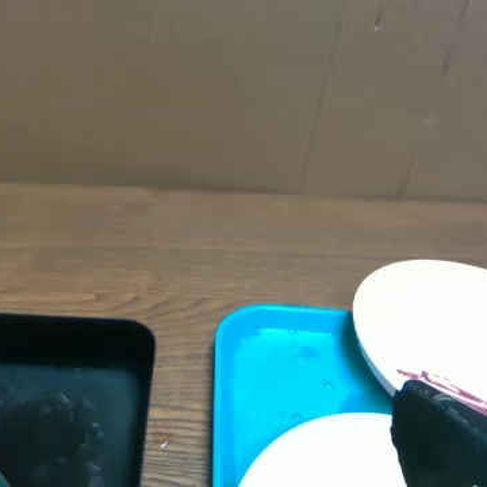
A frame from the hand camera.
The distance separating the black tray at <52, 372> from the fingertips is 9.7 inches.
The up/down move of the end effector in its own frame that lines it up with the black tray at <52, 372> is 5.9 inches down.
